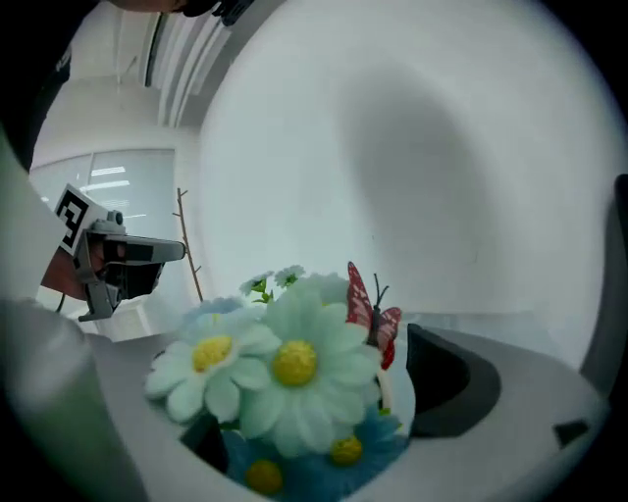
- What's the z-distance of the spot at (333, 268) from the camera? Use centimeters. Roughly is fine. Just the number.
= 36
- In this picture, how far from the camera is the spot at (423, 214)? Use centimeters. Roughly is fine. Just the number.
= 22
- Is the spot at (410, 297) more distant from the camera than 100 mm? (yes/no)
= yes
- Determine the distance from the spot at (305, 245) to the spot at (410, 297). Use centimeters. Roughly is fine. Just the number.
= 28
